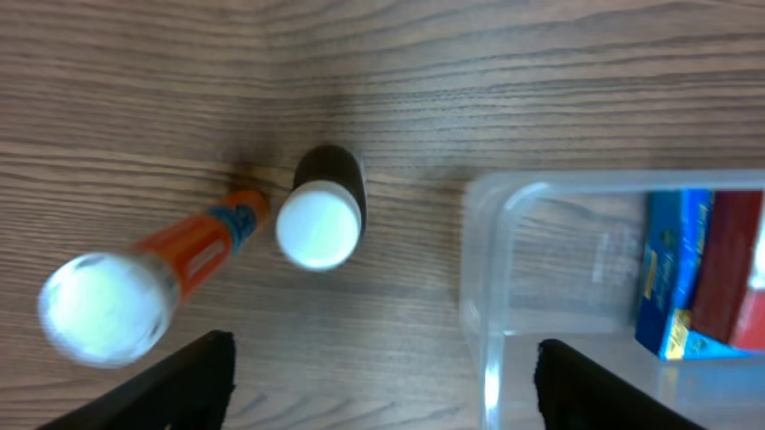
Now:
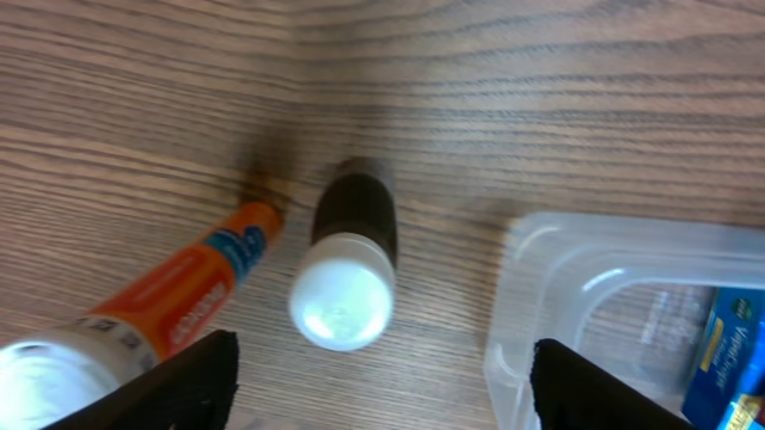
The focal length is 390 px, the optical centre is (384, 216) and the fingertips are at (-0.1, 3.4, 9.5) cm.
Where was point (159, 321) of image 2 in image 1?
[176, 257]
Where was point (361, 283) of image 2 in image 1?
[333, 211]
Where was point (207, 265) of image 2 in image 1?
[207, 227]
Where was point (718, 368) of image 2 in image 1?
[657, 293]
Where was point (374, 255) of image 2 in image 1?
[343, 194]
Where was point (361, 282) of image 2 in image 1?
[333, 210]
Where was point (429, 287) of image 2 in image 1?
[404, 251]
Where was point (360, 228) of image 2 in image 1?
[331, 177]
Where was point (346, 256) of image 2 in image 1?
[319, 190]
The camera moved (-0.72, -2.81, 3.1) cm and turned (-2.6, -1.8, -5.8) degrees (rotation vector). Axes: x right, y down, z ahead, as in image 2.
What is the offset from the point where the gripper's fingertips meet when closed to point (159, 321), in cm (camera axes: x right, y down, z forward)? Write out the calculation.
Match in image 1: (176, 257)
Lens distortion: small
Corrected for the turn = (176, 257) rotated by (2.6, 1.8, 5.8) degrees = (190, 219)
Disparity in y = 219 − 321 = -102 px
Pixels from centre = 219 − 216 = 3 px
Depth = (focal length × move down − pixels from centre × move ahead) ÷ disparity = (390 × (-2.81) − 3 × 3.1) ÷ (-102) = (-1095.9 − 9.3) ÷ (-102) = -1105.2 ÷ (-102) = 10.8 cm
Right of the camera = (x − centre x) × depth ÷ focal length = (159 − 384) × 10.8 ÷ 390 = -6.2 cm
Down from the camera = (y − centre y) × depth ÷ focal length = (321 − 216) × 10.8 ÷ 390 = 2.9 cm
From the fingertips = (right, down, depth) − fingertips = (-6.2, 2.9, 10.8) − (-0.1, 3.4, 9.5) = (-6.1, -0.5, 1.3) cm
Is that point where the fingertips would close? no
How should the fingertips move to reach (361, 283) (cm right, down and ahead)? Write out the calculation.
Match in image 1: (333, 211)
Lens distortion: small
Corrected for the turn = (333, 211) rotated by (2.6, 1.8, 5.8) degrees = (347, 189)
Disparity in y = 189 − 283 = -94 px
Pixels from centre = 189 − 216 = -27 px
Depth = (focal length × move down − pixels from centre × move ahead) ÷ disparity = (390 × (-2.81) − (-27) × 3.1) ÷ (-94) = (-1095.9 − (-83.7)) ÷ (-94) = -1012.2 ÷ (-94) = 10.8 cm
Right of the camera = (x − centre x) × depth ÷ focal length = (361 − 384) × 10.8 ÷ 390 = -0.6 cm
Down from the camera = (y − centre y) × depth ÷ focal length = (283 − 216) × 10.8 ÷ 390 = 1.9 cm
From the fingertips = (right, down, depth) − fingertips = (-0.6, 1.9, 10.8) − (-0.1, 3.4, 9.5) = (-0.5, -1.5, 1.3) cm
Is that point where the fingertips would close? no
